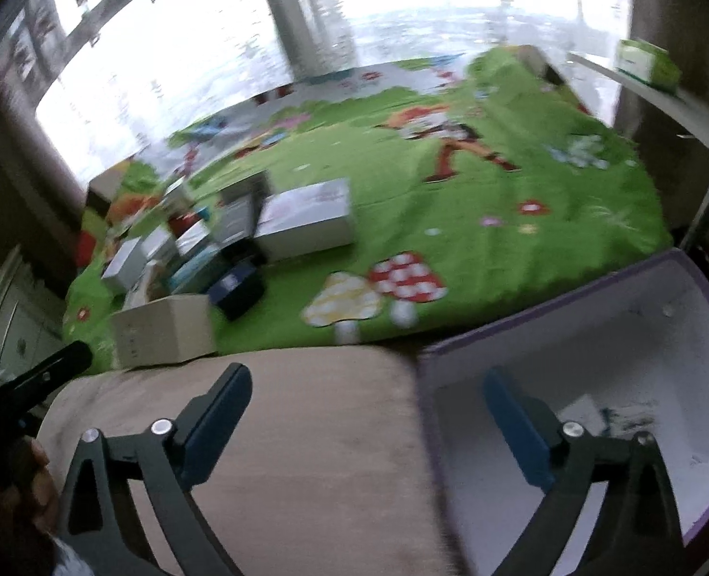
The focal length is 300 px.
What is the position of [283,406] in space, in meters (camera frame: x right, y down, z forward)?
(-0.042, 0.068, 0.158)

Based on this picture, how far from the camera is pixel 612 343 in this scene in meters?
0.157

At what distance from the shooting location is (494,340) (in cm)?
18.5

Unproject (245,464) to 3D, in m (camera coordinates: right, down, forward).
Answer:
(-0.056, 0.089, 0.123)

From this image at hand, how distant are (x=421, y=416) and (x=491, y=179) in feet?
0.819

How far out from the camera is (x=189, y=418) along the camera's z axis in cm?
7.3

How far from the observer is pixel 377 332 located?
21.5 cm

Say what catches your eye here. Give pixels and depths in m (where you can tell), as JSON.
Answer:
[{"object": "green tissue pack", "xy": [647, 63]}, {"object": "beige cushion", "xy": [293, 438], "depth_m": 0.137}, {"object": "white purple-rimmed box", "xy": [700, 290]}, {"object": "dark blue case", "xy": [237, 287], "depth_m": 0.240}, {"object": "beige carton", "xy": [165, 330], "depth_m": 0.191}]

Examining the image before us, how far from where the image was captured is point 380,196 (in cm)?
30.3

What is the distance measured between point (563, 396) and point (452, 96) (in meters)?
0.504

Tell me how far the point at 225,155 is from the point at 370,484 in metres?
0.616

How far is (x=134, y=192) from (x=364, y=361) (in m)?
0.609

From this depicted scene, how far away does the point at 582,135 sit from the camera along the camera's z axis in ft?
0.811

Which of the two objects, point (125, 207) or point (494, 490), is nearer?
point (494, 490)

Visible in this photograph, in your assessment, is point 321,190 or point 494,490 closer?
point 494,490

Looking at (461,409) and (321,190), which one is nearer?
(461,409)

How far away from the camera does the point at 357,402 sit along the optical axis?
0.158 metres

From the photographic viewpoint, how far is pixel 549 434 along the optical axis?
6.1 cm
